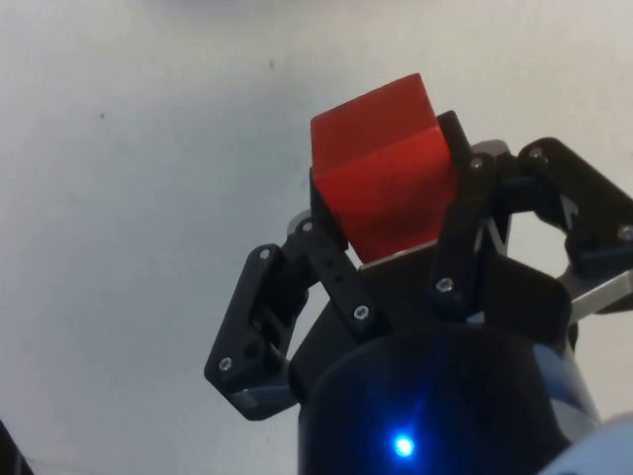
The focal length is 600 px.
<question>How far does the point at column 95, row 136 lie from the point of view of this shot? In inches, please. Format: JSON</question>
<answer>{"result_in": 15.6}</answer>
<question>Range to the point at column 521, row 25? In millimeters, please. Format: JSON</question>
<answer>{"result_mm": 363}</answer>
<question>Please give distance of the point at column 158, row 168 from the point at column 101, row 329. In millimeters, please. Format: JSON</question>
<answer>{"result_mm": 163}</answer>
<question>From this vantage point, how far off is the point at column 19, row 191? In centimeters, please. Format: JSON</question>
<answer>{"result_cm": 41.9}</answer>
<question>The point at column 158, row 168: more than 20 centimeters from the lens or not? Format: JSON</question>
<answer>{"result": true}</answer>
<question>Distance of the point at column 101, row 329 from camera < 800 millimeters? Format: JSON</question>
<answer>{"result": true}</answer>
